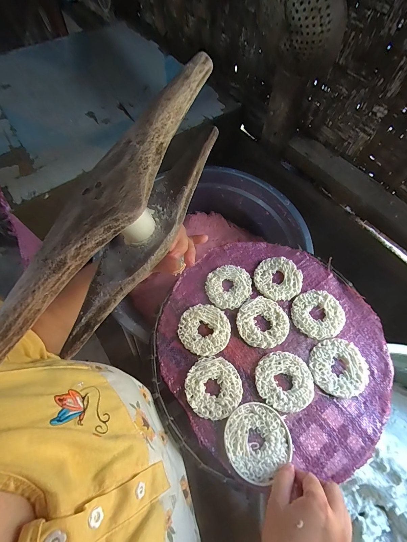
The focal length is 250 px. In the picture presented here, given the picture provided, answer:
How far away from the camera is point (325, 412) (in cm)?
34.2

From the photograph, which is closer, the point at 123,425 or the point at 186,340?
the point at 123,425

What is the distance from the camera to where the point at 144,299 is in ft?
1.750

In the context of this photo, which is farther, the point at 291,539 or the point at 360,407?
the point at 360,407

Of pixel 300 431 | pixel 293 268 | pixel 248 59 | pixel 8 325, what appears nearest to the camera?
pixel 8 325

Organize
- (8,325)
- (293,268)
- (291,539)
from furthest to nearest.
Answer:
(293,268), (291,539), (8,325)

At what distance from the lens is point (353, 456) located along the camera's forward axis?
0.314 metres

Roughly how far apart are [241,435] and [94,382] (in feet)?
0.667

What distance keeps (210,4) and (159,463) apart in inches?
40.84

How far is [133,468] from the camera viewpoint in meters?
0.232

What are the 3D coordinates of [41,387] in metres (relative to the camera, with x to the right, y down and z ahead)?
(-0.144, 0.104, 0.217)

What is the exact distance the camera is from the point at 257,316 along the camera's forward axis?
1.318 feet

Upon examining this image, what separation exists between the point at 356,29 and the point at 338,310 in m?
0.546

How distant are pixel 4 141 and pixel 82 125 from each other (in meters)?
0.159

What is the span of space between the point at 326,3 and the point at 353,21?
21.4 centimetres

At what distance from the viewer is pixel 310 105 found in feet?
2.082

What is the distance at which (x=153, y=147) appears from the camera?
7.57 inches

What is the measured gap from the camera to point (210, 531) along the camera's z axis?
0.432 metres

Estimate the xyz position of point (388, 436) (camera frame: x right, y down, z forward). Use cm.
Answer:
(32.4, 29.0, 42.9)

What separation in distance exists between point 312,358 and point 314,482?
15.2 centimetres

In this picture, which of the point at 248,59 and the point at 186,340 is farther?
the point at 248,59

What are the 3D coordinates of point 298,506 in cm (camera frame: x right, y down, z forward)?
(9.4, 23.3, 24.3)

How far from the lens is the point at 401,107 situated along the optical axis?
19.47 inches
